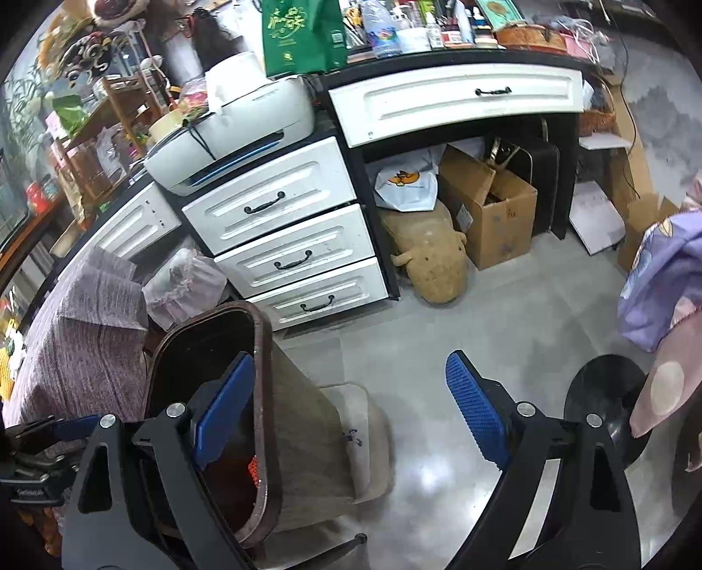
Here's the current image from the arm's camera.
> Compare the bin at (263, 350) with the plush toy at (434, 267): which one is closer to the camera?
the bin
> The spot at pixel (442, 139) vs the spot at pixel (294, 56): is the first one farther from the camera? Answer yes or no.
yes
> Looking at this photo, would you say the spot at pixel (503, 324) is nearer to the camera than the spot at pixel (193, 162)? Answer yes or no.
no
